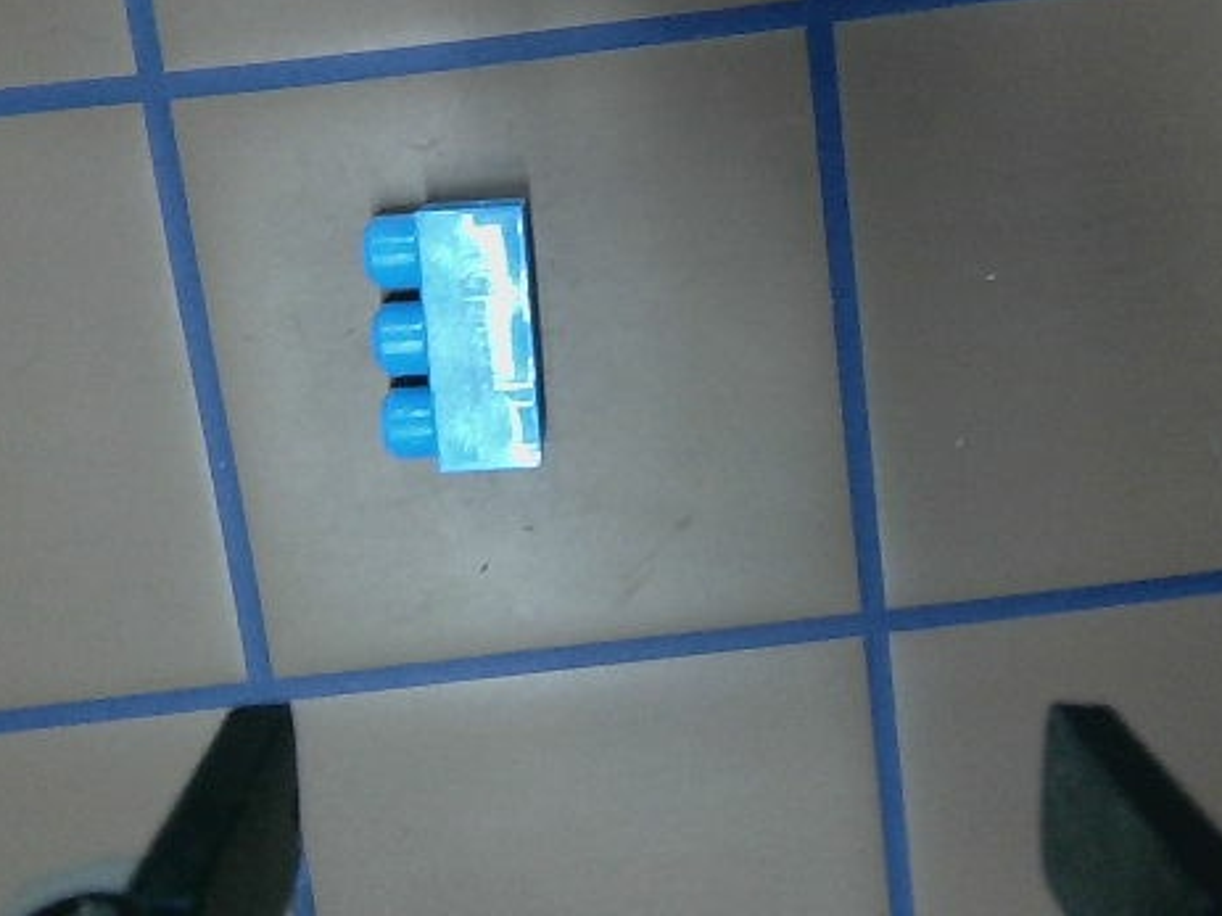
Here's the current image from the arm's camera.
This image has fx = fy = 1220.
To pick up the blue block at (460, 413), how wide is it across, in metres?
0.057
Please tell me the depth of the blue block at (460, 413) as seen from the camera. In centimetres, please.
42.9
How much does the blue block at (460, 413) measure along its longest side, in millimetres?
93
